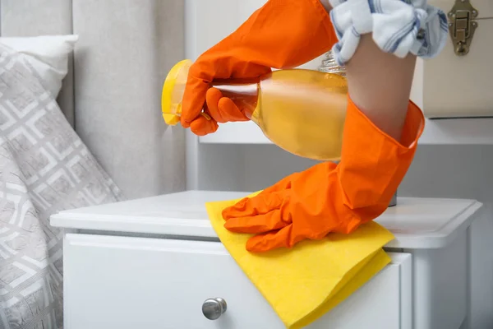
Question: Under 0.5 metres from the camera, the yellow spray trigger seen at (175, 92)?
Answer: No

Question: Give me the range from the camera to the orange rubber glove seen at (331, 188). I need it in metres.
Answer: It's roughly 1.020 metres from the lens.

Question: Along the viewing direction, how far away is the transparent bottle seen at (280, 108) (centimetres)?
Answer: 109.0 centimetres, roughly.

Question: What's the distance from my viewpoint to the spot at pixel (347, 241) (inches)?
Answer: Roughly 40.9 inches.

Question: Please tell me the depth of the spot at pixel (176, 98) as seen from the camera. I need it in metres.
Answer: It's roughly 1.158 metres from the lens.

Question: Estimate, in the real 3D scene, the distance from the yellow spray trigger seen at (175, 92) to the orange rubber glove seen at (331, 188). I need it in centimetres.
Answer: Straight line: 27.9 centimetres.

